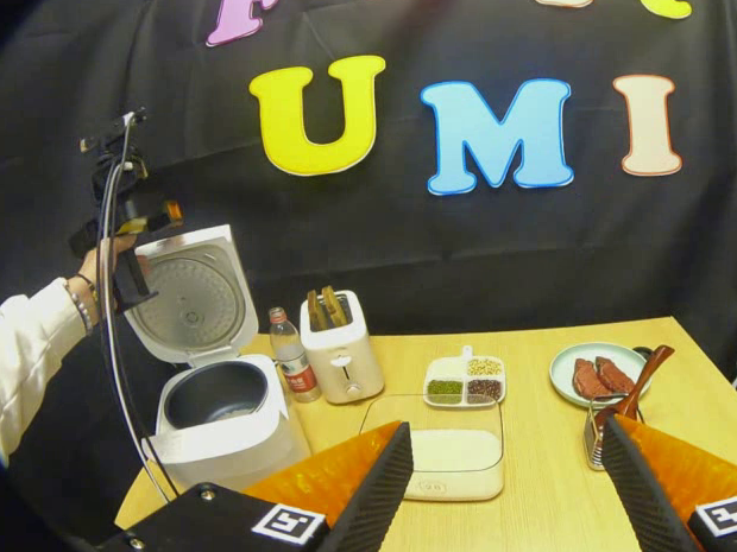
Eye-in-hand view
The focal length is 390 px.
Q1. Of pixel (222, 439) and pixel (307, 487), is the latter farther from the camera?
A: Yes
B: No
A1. B

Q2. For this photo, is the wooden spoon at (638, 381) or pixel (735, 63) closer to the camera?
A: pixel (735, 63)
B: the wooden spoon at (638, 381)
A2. B

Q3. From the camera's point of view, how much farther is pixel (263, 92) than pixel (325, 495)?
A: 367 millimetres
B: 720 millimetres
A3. B

